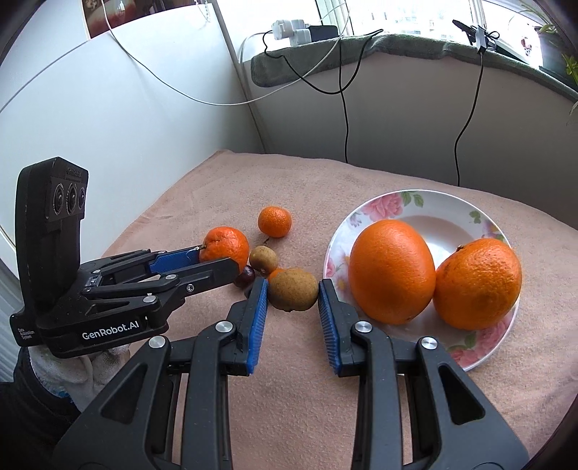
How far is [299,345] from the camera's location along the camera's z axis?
16.2cm

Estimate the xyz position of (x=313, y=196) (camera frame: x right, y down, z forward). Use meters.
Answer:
(0.030, -0.042, 0.289)

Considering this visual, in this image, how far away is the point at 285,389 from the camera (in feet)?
0.448

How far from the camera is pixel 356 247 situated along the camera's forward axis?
15.2 centimetres

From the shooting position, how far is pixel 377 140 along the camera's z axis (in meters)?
0.396

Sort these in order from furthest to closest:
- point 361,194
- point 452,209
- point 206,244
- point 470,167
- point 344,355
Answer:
1. point 470,167
2. point 361,194
3. point 452,209
4. point 206,244
5. point 344,355

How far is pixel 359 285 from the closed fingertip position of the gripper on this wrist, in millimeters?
46

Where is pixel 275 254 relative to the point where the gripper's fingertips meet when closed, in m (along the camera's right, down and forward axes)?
(-0.016, -0.010, 0.091)

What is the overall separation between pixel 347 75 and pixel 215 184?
321mm

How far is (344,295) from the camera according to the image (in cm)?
16.2

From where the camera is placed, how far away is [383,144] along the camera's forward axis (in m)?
0.394

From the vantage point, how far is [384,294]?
12.3 cm

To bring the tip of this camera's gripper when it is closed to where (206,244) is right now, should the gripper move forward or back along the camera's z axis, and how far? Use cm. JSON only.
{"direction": "forward", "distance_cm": 3.0}

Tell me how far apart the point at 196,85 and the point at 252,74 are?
0.137 metres

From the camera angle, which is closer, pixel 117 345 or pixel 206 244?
pixel 117 345

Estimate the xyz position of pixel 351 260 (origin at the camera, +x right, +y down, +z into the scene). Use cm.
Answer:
(4.4, 2.3, 15.3)

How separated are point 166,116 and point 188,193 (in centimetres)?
17.2

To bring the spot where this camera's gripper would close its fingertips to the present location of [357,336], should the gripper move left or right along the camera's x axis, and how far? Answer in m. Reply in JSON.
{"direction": "right", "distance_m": 0.024}

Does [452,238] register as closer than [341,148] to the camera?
Yes

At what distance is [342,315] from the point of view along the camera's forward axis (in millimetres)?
87

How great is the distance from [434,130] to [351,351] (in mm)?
404

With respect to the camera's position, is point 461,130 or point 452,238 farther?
point 461,130

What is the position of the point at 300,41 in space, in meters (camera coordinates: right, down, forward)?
(0.021, -0.396, 0.346)

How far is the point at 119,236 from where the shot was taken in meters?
0.339

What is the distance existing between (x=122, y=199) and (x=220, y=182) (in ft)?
0.657

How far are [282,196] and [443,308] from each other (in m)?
0.239

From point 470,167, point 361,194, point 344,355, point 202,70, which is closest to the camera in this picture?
point 344,355
